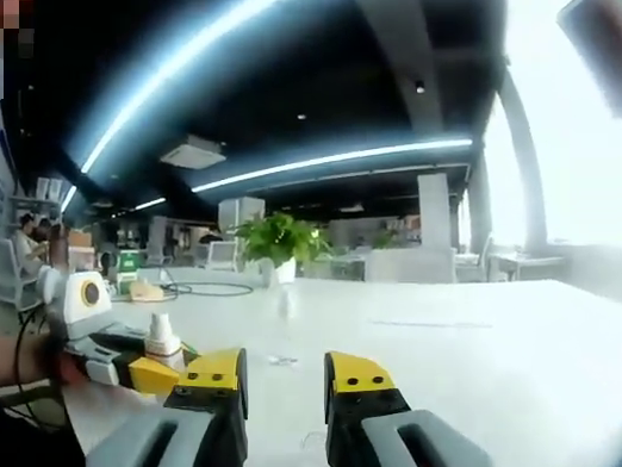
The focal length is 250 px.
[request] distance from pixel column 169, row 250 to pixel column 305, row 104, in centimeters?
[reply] Roughly 424.3 centimeters in a straight line.
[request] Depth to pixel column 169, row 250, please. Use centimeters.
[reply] 500.3 centimeters.
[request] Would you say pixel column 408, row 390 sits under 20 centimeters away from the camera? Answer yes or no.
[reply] no
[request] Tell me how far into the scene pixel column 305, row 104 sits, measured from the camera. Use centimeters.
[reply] 288.5 centimeters, roughly.
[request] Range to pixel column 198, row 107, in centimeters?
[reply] 273.8 centimeters, roughly.
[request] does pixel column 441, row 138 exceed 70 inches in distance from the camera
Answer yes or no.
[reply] yes
